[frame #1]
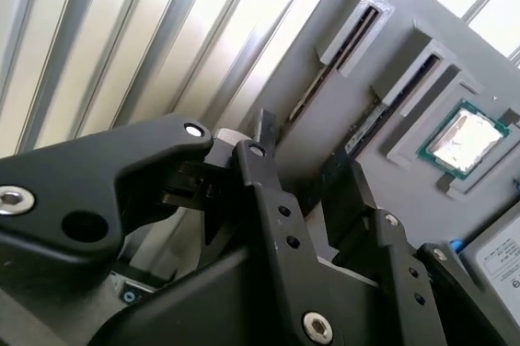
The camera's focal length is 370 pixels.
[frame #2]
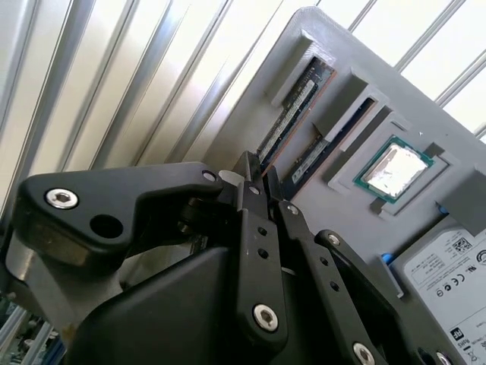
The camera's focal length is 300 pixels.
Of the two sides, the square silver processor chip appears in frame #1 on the right.
